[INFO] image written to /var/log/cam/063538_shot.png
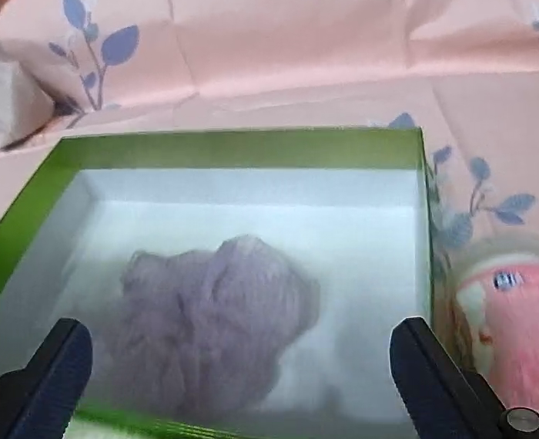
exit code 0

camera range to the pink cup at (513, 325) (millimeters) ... 200
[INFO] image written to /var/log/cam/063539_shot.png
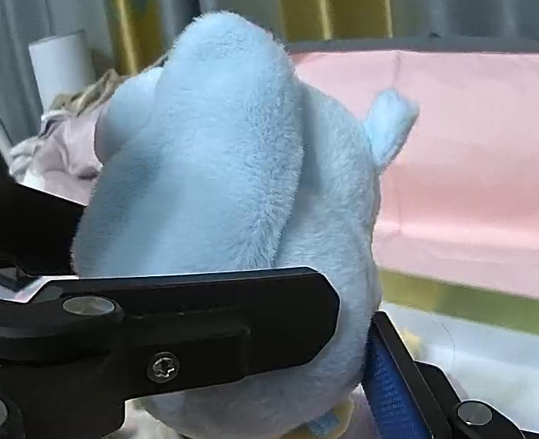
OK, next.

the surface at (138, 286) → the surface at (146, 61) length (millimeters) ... 1182
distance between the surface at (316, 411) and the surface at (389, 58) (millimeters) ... 553
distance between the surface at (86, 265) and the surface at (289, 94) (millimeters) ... 60
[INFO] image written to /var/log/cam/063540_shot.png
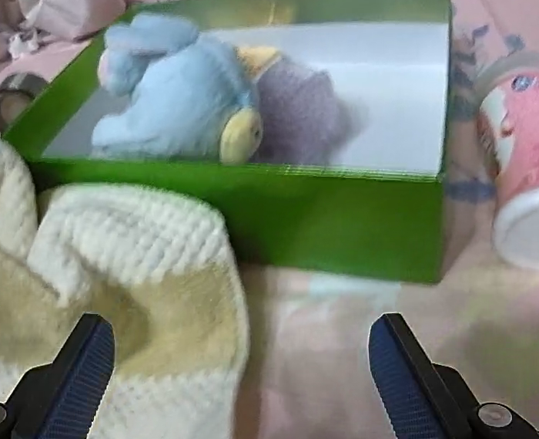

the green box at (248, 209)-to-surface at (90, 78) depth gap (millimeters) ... 131
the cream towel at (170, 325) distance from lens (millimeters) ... 203
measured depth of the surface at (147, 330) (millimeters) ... 203
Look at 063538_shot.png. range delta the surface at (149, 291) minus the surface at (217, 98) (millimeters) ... -220
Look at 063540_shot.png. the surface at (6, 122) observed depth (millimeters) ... 383
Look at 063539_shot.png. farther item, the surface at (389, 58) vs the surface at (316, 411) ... surface at (389, 58)
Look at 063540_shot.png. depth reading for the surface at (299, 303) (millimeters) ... 225
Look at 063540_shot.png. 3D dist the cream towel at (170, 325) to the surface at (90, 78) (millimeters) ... 232
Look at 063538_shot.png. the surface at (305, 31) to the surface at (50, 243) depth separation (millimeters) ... 146
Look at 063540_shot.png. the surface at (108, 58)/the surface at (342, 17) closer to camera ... surface at (108, 58)
